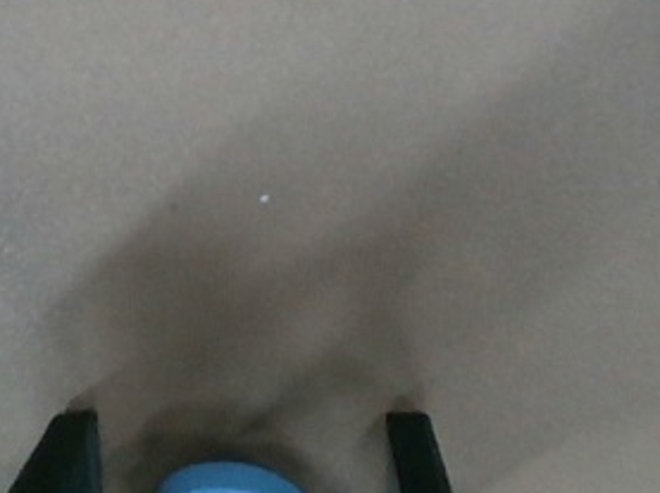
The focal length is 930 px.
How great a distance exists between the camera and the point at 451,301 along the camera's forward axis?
0.155 meters

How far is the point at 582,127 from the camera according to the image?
0.148m

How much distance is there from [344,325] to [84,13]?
0.217 feet

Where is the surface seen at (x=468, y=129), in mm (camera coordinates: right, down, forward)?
(22, -19, 147)

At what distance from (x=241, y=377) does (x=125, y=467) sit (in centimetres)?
2.6

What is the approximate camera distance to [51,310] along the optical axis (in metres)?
0.155

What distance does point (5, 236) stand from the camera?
15.1cm

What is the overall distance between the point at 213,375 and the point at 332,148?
0.142 ft

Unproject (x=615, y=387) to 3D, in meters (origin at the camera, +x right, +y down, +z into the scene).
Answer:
(0.048, 0.023, 0.160)

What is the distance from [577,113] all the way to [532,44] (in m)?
0.013

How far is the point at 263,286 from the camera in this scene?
0.154 meters

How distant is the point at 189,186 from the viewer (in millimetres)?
149

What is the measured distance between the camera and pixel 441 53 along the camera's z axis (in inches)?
5.67

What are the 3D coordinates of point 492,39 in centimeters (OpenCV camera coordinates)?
(2.6, -3.3, 14.4)

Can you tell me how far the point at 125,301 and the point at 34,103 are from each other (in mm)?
36

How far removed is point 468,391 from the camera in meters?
0.160

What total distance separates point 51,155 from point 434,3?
0.217 feet

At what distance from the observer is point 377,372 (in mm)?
159
